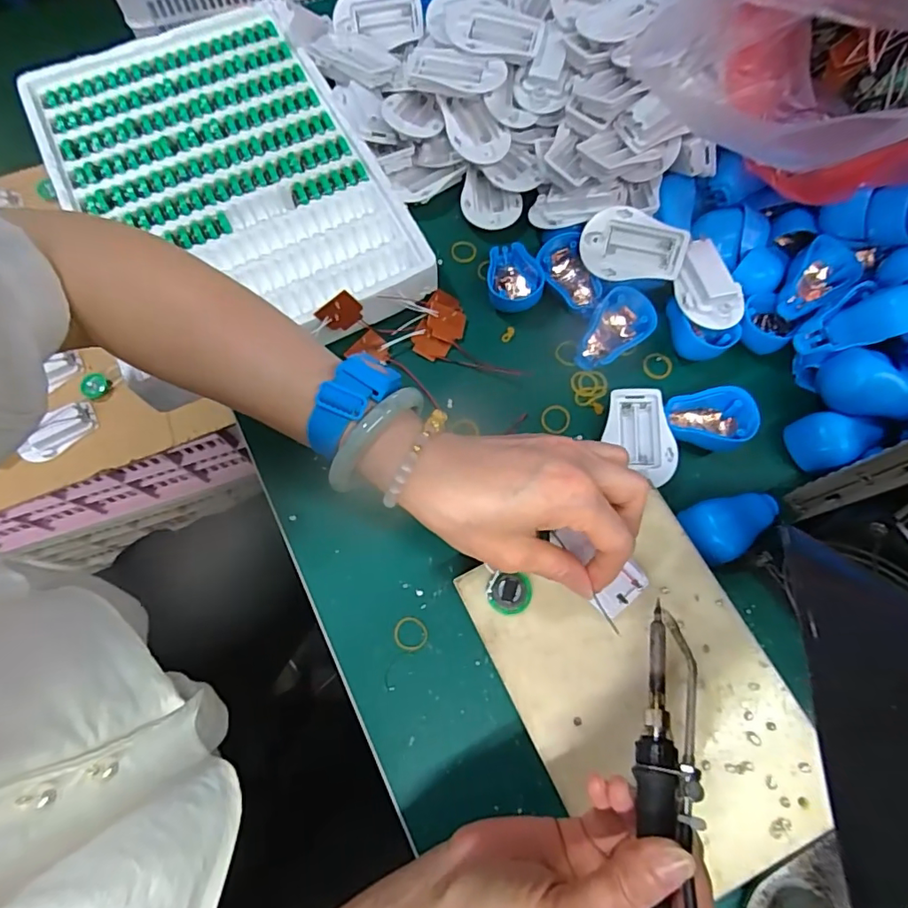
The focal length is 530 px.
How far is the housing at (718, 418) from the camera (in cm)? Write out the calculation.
Edge pixels: (666, 418), (761, 418)
Physical span ≈ 7.2 cm
Span in pixels = 761 − 666 = 95 px
Distance = focal length × physical span ÷ span in pixels = 530 × 7.2 ÷ 95 = 40.2 cm
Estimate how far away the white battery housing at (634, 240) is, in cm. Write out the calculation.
Edge pixels: (578, 244), (689, 244)
Physical span ≈ 8.9 cm
Span in pixels = 689 − 578 = 111 px
Distance = focal length × physical span ÷ span in pixels = 530 × 8.9 ÷ 111 = 42.5 cm
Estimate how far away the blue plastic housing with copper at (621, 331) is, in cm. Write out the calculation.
Edge pixels: (646, 296), (578, 365)
Physical span ≈ 7.8 cm
Span in pixels = √((646 − 578)² + (365 − 296)²) = 97 px
Distance = focal length × physical span ÷ span in pixels = 530 × 7.8 ÷ 97 = 42.6 cm
